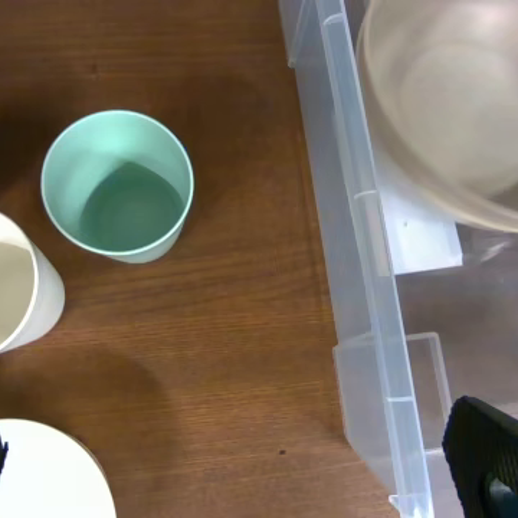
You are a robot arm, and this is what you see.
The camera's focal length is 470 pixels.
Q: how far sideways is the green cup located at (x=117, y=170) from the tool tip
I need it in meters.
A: left: 0.071 meters
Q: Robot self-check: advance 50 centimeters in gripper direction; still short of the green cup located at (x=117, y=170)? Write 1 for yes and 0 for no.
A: 0
